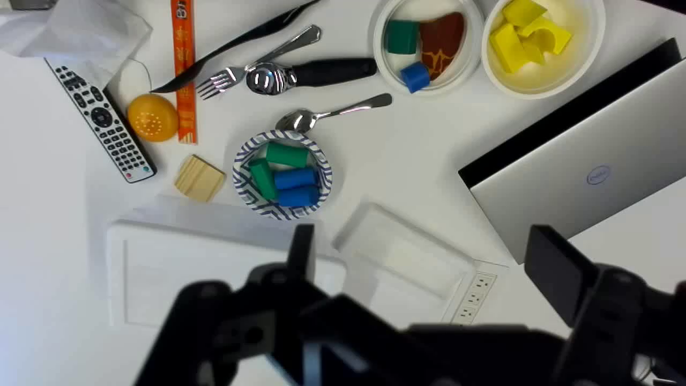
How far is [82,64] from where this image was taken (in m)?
0.527

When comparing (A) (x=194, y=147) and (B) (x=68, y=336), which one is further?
(B) (x=68, y=336)

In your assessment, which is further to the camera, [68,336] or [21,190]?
[68,336]

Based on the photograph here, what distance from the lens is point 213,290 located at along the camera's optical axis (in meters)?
0.106

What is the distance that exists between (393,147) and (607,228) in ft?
1.362

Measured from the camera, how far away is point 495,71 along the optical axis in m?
0.545

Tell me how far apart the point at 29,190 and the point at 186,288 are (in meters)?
0.698

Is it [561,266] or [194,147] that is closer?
[561,266]

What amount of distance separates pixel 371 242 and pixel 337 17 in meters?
0.363

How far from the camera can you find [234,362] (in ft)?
0.375

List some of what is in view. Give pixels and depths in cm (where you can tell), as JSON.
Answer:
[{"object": "clear white bowl", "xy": [581, 45]}, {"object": "laptop", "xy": [584, 171], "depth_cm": 58.9}, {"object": "green block", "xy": [402, 36], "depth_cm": 51.1}, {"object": "white plate", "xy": [383, 70], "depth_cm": 54.8}, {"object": "patterned bowl", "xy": [244, 184], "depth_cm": 60.1}]

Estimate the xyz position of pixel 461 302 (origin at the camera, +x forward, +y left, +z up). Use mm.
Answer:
(765, -225, -210)

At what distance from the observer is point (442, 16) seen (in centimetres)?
53.2

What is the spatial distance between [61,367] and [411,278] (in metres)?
0.740

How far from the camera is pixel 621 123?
0.548 m

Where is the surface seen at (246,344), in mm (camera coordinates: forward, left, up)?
(115, 29, -44)

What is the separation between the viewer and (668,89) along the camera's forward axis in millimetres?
530

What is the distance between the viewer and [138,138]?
0.587m
